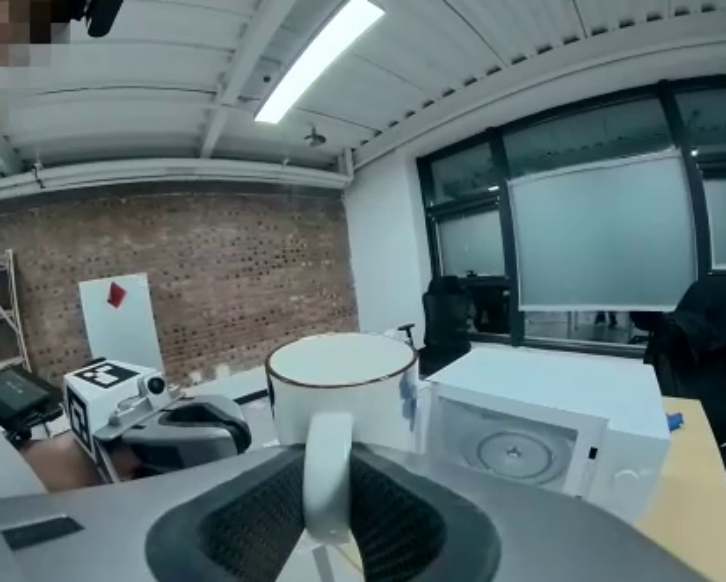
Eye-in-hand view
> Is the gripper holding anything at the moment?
Yes, it is gripping the handle of a white mug with a brown rim.
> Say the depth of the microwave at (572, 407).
0.37 m
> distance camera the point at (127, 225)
2.02 m
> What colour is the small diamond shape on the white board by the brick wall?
The diamond shape is red.
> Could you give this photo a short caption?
A gripper holds a white mug by its handle in a room with a brick wall and large windows.
